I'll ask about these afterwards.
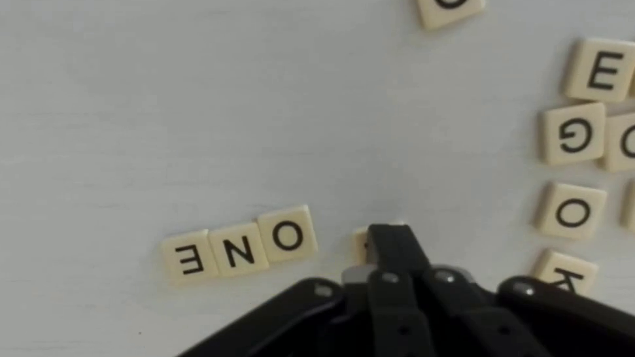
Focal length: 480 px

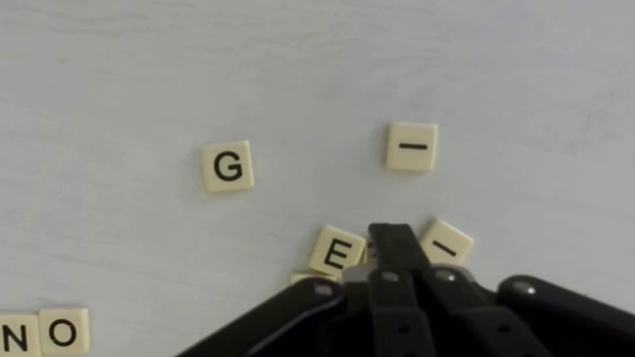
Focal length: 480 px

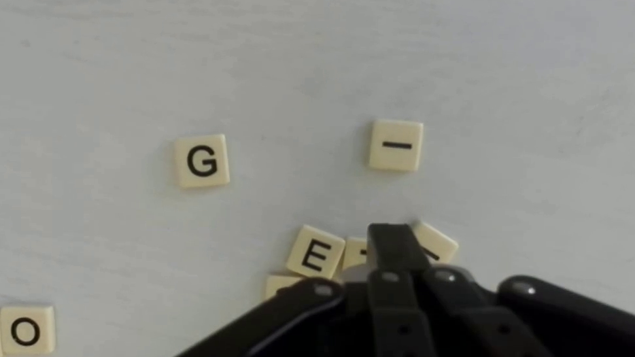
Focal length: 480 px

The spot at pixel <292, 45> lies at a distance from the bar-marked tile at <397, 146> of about 53 millimetres.
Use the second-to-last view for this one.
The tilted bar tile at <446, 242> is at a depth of 194 millimetres.
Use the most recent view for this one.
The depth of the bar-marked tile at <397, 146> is 181 millimetres.
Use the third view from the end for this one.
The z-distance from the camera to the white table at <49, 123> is 167 millimetres.
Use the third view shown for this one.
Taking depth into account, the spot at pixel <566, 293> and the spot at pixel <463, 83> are 90 millimetres apart.
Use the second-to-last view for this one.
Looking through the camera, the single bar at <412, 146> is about 189 millimetres away.
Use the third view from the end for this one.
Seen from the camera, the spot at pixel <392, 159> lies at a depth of 170 millimetres.
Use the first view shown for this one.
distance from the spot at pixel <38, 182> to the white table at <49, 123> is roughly 23 millimetres
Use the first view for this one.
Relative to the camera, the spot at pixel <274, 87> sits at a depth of 163 millimetres.
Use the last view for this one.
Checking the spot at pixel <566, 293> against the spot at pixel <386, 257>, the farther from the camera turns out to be the spot at pixel <386, 257>.
